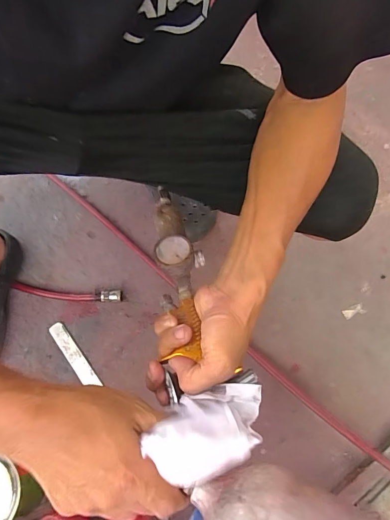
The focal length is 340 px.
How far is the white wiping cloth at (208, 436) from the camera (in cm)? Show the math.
Edge pixels: (141, 453), (261, 389)
Physical size: about 10.7 cm
Size in pixels = sqrt((261 - 141)^2 + (453 - 389)^2) = 136 px
Depth = focal length * physical size / size in pixels = 340 * 10.7 / 136 = 26.7 cm
